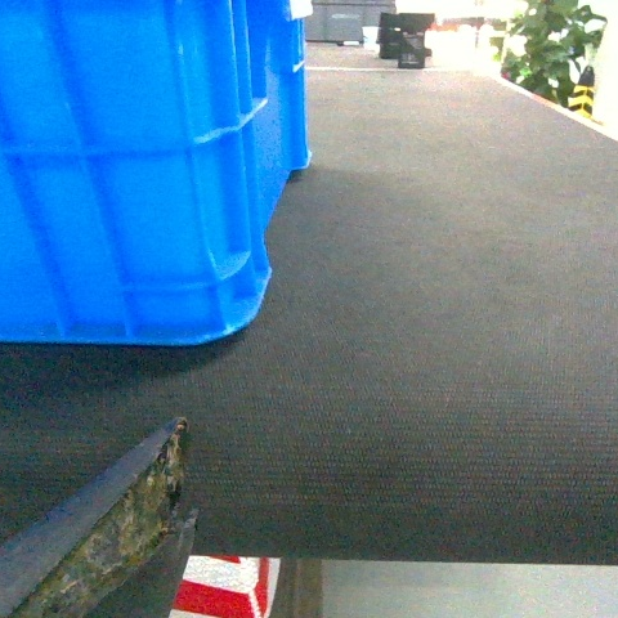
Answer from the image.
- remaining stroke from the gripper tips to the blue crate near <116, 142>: 0.12 meters
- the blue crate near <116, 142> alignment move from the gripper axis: 0.10 meters to the left and 0.03 meters up
